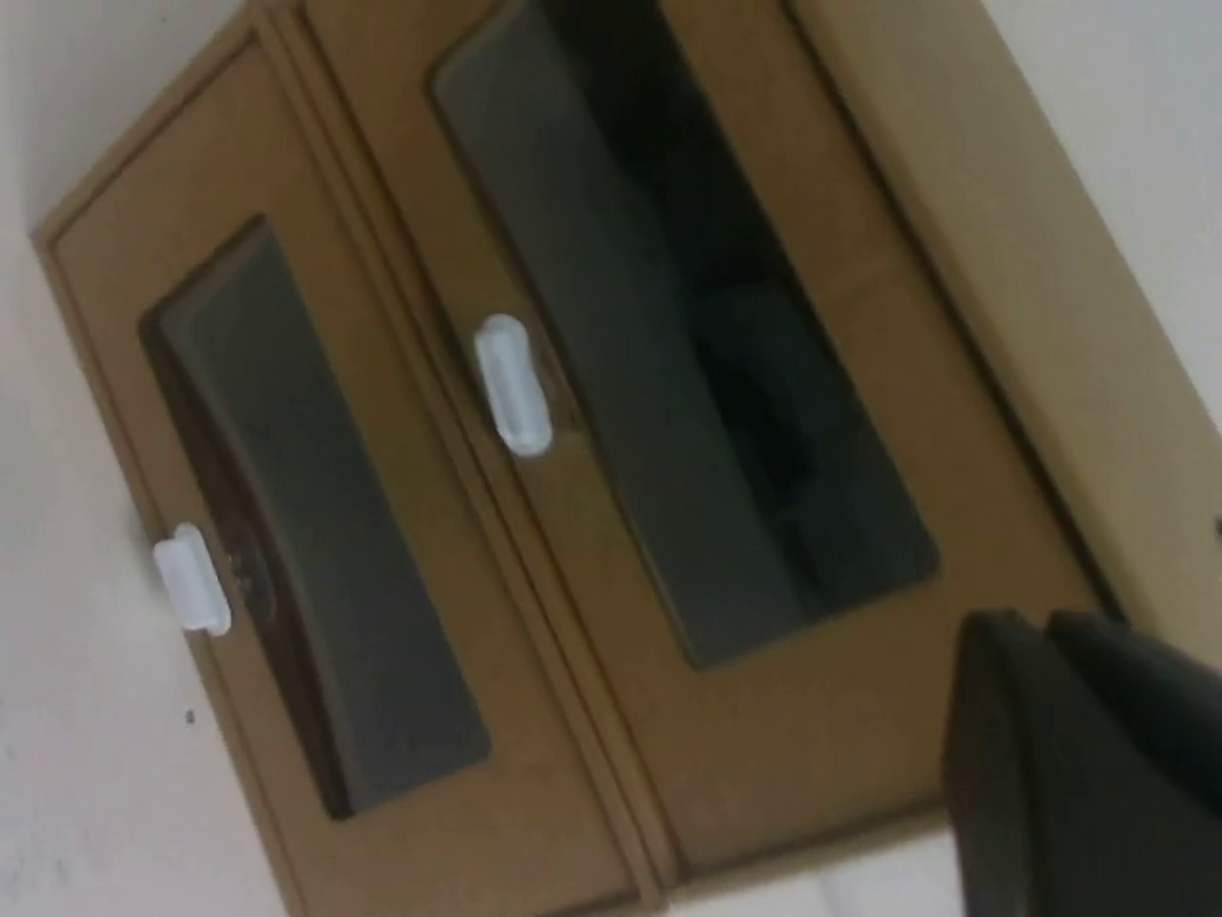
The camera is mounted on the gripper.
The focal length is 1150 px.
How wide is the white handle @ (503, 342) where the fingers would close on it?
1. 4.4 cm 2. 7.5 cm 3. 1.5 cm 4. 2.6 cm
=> 3
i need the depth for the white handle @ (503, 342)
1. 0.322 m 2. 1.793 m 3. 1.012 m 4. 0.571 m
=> 1
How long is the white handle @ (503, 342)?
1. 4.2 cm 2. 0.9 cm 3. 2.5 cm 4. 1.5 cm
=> 1
